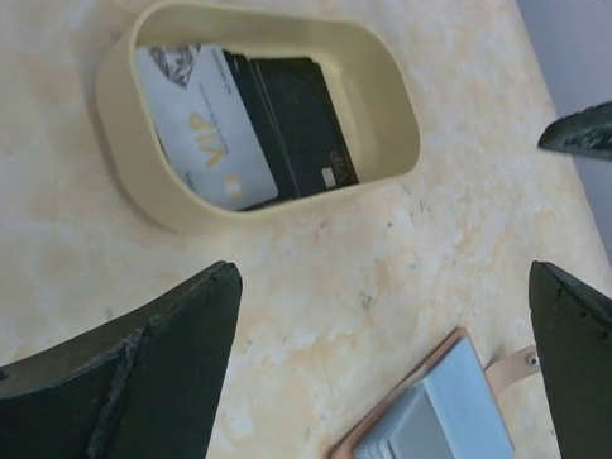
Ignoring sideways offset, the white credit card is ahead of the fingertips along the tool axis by 121mm.
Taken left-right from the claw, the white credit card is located 88mm left.
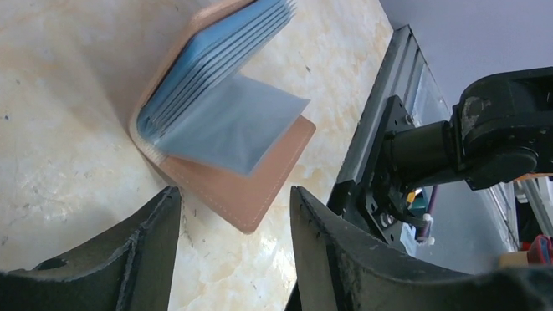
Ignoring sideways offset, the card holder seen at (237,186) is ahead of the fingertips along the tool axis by 24mm.
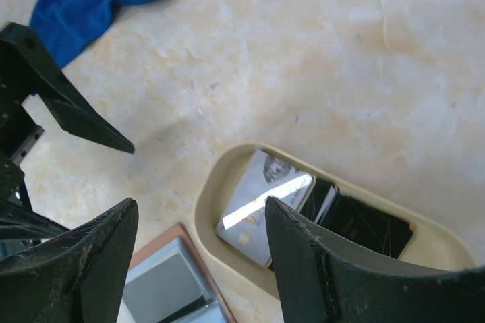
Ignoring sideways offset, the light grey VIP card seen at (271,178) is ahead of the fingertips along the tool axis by 69mm.
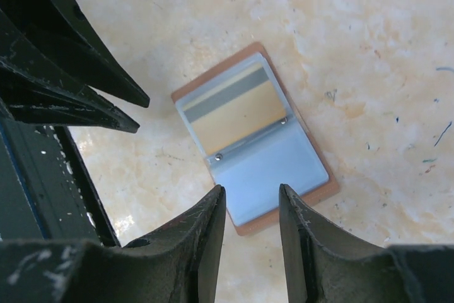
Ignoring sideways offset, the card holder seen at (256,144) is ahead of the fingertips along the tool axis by 92mm.
